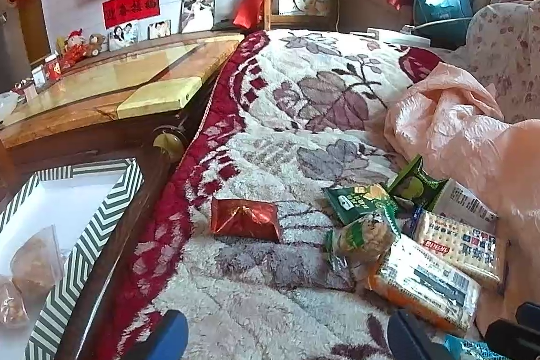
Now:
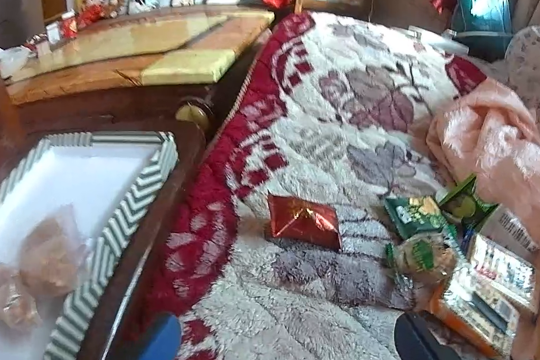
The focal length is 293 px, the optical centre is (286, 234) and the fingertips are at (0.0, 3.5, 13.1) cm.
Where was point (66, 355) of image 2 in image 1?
[48, 344]
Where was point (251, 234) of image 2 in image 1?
[202, 235]
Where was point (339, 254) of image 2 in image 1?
[278, 244]
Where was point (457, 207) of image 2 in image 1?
[405, 188]
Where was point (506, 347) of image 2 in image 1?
[465, 319]
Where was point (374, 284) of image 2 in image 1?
[309, 267]
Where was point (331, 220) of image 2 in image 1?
[267, 214]
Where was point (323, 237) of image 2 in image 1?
[262, 230]
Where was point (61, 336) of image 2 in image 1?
[43, 327]
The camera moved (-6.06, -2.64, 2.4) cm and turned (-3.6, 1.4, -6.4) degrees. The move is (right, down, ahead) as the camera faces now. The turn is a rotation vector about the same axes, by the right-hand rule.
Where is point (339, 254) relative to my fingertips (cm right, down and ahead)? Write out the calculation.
Match in image 1: (278, 244)
Lens distortion: small
Without the rotation = (278, 244) rotated by (3.6, -1.4, 6.4) degrees = (271, 224)
Disparity in x = 271 − 339 = -68 px
Pixels from centre = 271 − 286 = -15 px
Depth = (focal length × move right − pixels from centre × move ahead) ÷ disparity = (293 × (-6.06) − (-15) × 2.4) ÷ (-68) = (-1775.58 − (-36)) ÷ (-68) = -1739.58 ÷ (-68) = 25.6 cm
Right of the camera = (x − centre x) × depth ÷ focal length = (339 − 286) × 25.6 ÷ 293 = 4.6 cm
Down from the camera = (y − centre y) × depth ÷ focal length = (254 − 234) × 25.6 ÷ 293 = 1.7 cm
From the fingertips = (right, down, depth) − fingertips = (4.6, 1.7, 25.6) − (0.0, 3.5, 13.1) = (4.6, -1.8, 12.5) cm
Between the fingers? no
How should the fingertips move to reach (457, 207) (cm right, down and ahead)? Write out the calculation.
Match in image 1: (405, 188)
Lens distortion: too large to triangulate
Depth by eye ≈ 29.8 cm
Right of the camera ≈ 19.8 cm
Down from the camera ≈ -3.2 cm
From the fingertips = (right, down, depth) − fingertips = (19.8, -3.2, 29.8) − (0.0, 3.5, 13.1) = (19.8, -6.7, 16.7) cm
Between the fingers? no
